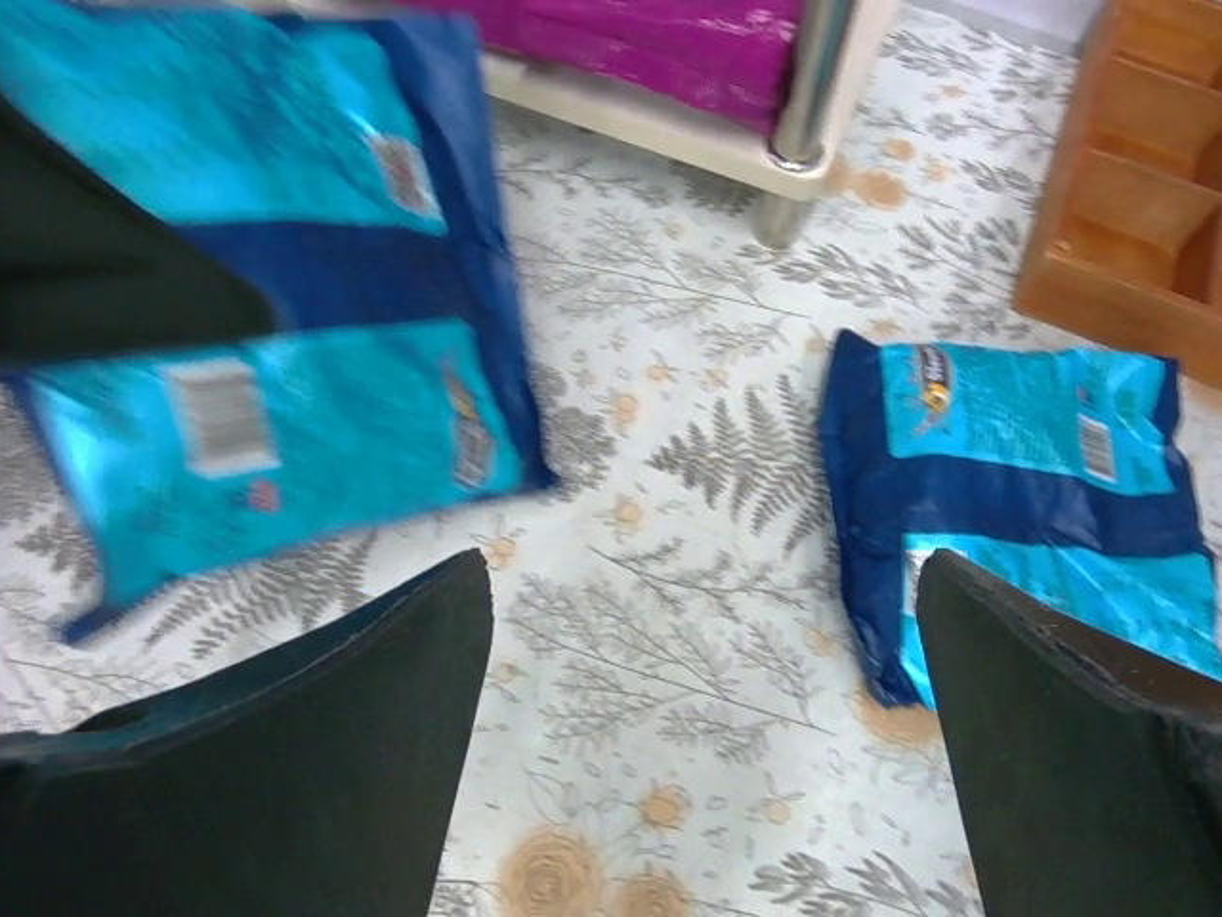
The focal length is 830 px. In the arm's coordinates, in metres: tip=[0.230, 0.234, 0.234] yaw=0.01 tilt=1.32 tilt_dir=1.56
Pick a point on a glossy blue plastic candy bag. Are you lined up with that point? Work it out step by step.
Glossy blue plastic candy bag: pixel (999, 449)
Where the gripper would land, going straight down: (667, 741)
Error right in the picture ≈ 0.147 m
Error up in the picture ≈ 0.123 m
Picture right, in the arm's axes = (cos(yaw), sin(yaw)) = (cos(0.01), sin(0.01)) = (1.000, 0.010)
Picture up, in the arm's axes = (-sin(yaw), cos(yaw)) = (-0.010, 1.000)
Move = error right * picture right + error up * picture up = 0.147 * (1.000, 0.010) + 0.123 * (-0.010, 1.000) = (0.146, 0.124) m
New position = tip + move = (0.230, 0.234) + (0.146, 0.124) = (0.376, 0.358) m
Length of the move = sqrt(0.146^2 + 0.124^2) = 0.192 m
Lined up (within 0.02 m)? 0.192 >= 0.02, so no
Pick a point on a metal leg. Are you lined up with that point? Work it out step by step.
Metal leg: pixel (779, 211)
Where the gripper would land, going straight down: (667, 741)
Error right in the picture ≈ 0.054 m
Error up in the picture ≈ 0.271 m
Picture right, in the arm's axes = (cos(yaw), sin(yaw)) = (cos(0.01), sin(0.01)) = (1.000, 0.010)
Picture up, in the arm's axes = (-sin(yaw), cos(yaw)) = (-0.010, 1.000)
Move = error right * picture right + error up * picture up = 0.054 * (1.000, 0.010) + 0.271 * (-0.010, 1.000) = (0.051, 0.272) m
New position = tip + move = (0.230, 0.234) + (0.051, 0.272) = (0.281, 0.506) m
Length of the move = sqrt(0.051^2 + 0.272^2) = 0.277 m
Lined up (within 0.02 m)? 0.277 >= 0.02, so no
